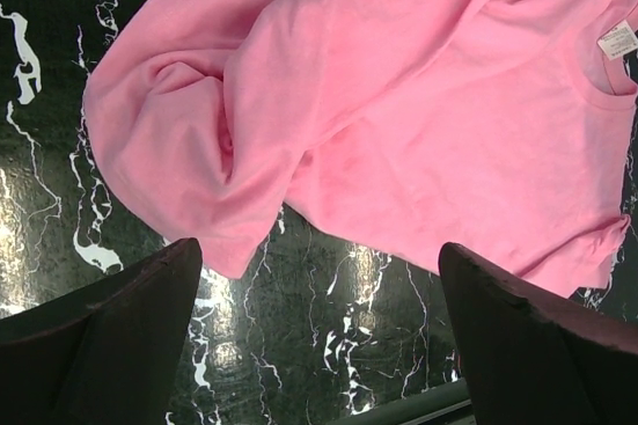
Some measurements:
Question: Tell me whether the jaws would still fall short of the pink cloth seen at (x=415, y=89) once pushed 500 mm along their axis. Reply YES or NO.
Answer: NO

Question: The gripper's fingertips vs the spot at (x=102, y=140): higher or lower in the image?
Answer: lower

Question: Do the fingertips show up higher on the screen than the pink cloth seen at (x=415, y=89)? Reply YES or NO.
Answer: NO

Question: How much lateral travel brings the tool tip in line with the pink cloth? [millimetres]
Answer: right: 74 mm

